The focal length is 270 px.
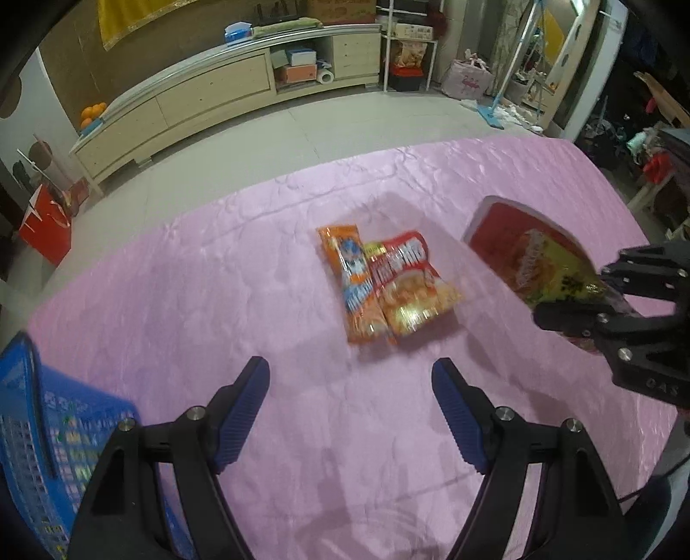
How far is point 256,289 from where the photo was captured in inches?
7.78

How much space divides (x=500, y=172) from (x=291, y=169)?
0.78 metres

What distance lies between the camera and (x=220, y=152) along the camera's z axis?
0.94m

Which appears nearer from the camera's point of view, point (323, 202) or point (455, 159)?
point (323, 202)

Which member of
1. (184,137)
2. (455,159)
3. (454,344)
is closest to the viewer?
(454,344)

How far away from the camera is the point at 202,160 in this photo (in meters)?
0.92

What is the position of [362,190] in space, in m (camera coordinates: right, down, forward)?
(0.013, -0.095, 0.241)

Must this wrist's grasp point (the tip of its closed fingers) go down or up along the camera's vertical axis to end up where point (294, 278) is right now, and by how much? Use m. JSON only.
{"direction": "up", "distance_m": 0.043}

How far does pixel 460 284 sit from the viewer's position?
0.654 feet

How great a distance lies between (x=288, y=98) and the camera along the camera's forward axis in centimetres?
106.4

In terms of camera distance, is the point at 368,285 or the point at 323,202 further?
the point at 323,202

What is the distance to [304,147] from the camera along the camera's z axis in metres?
0.93

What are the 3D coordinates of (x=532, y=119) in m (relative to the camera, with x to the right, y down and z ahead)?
(1.184, -1.097, 1.128)

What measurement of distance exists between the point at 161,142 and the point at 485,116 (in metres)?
1.72

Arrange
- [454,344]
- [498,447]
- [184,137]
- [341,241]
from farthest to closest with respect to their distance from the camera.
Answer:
[184,137] → [341,241] → [454,344] → [498,447]

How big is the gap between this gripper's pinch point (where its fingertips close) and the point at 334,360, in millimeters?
48

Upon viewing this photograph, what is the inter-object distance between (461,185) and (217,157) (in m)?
1.06

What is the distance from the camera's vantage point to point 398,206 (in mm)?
233

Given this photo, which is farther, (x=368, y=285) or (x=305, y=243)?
(x=305, y=243)

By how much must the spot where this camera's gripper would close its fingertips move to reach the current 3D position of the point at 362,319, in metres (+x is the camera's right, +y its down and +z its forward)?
(0.009, -0.015, 0.038)

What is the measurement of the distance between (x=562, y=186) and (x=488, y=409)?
36.7 centimetres

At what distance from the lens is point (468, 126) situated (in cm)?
105.9

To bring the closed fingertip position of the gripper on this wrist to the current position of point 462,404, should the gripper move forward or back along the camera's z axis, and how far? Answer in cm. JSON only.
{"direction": "back", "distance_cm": 5.4}

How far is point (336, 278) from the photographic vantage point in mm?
199

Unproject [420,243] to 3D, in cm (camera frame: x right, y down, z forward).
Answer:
(5.8, -3.7, 20.7)

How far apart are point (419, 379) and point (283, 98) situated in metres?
1.41

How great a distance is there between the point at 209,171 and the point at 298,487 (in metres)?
1.11
